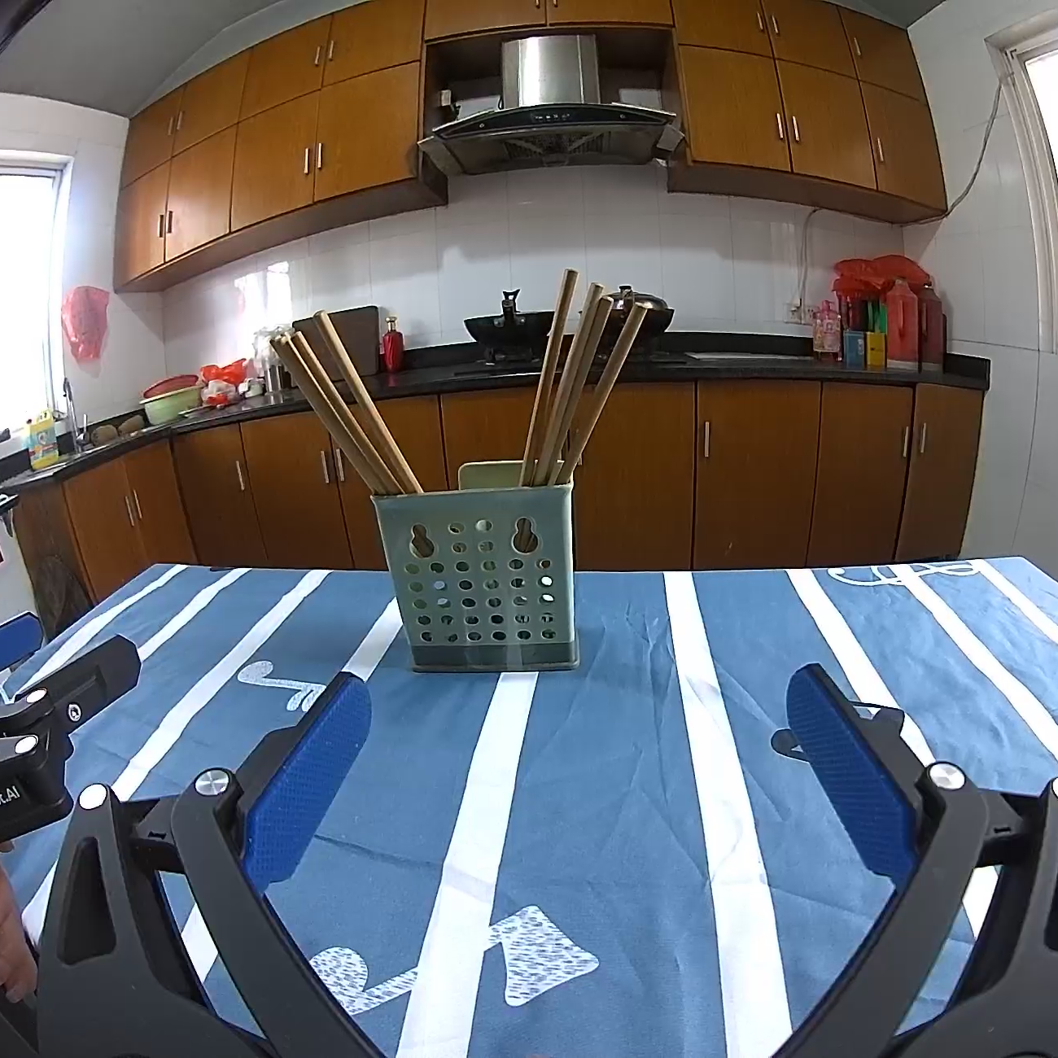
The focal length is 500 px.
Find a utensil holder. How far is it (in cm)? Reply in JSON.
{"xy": [479, 560], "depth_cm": 32.9}
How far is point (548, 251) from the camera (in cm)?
176.2
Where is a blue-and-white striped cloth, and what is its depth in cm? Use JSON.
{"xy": [588, 861], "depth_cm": 21.1}
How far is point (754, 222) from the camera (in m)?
1.701
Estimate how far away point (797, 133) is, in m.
1.250
